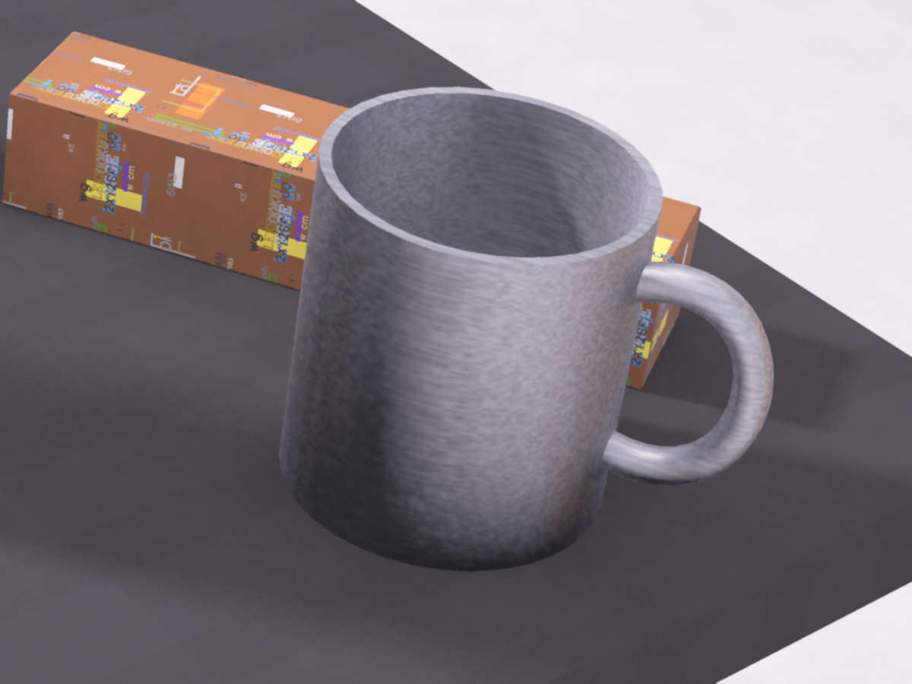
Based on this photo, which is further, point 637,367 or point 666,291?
point 637,367

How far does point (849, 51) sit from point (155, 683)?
2.434 meters

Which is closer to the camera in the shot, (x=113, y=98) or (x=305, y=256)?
(x=305, y=256)

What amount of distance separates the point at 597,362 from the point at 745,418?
4.0 cm

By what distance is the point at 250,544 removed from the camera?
28.93 inches

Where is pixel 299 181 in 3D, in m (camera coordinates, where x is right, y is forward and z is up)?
(-0.043, 0.817, 0.044)

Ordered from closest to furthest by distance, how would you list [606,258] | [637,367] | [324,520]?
1. [606,258]
2. [324,520]
3. [637,367]

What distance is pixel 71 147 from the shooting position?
2.739ft

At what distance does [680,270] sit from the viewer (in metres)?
0.718

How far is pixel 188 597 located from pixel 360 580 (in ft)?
0.143

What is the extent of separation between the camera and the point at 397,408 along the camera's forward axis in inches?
28.15

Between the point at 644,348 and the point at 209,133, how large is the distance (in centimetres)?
13.5

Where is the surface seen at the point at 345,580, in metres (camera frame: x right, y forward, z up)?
(-0.027, 0.728, -0.058)

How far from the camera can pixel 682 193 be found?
2.748m

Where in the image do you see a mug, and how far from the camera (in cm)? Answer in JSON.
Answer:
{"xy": [482, 351], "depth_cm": 70.2}

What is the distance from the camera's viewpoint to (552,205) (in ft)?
2.520

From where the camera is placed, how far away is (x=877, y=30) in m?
3.095

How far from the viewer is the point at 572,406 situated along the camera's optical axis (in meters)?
0.721
